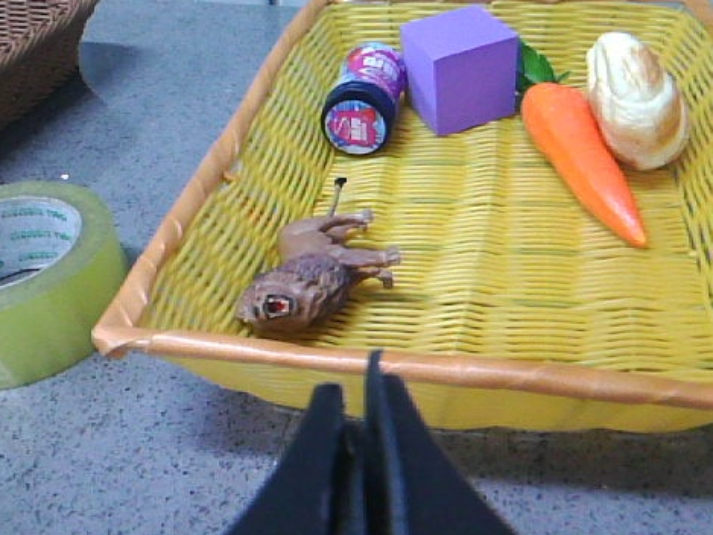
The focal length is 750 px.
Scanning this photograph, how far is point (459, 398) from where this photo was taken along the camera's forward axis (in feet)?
0.933

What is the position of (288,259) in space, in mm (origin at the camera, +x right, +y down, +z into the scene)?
(-34, -4, 369)

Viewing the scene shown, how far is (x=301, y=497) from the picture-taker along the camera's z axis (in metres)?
0.082

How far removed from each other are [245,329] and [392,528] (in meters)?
0.277

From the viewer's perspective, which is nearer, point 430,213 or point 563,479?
point 563,479

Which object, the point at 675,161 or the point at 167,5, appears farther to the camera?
the point at 167,5

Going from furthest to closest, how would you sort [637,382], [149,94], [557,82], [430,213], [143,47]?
[143,47] → [149,94] → [557,82] → [430,213] → [637,382]

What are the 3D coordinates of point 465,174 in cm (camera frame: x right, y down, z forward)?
(6.9, -5.9, 47.3)

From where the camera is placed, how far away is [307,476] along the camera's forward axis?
8.6cm

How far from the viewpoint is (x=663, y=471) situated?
1.022 ft

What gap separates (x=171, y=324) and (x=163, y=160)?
0.776ft

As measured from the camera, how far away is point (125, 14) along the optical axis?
2.448 feet

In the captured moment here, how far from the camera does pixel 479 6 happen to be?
20.20 inches

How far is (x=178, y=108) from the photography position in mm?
580

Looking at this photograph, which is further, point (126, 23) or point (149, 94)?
point (126, 23)

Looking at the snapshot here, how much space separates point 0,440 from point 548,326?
0.839 ft

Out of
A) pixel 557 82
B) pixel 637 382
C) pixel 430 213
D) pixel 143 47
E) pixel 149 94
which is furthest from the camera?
pixel 143 47

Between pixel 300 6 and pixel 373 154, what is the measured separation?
12.53 inches

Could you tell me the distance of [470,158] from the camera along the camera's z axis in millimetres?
485

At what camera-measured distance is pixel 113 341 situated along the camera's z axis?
278 mm

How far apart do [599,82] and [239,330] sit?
245 millimetres

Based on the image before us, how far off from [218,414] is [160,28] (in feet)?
1.609

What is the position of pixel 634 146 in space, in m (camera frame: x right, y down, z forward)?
(0.155, -0.067, 0.419)
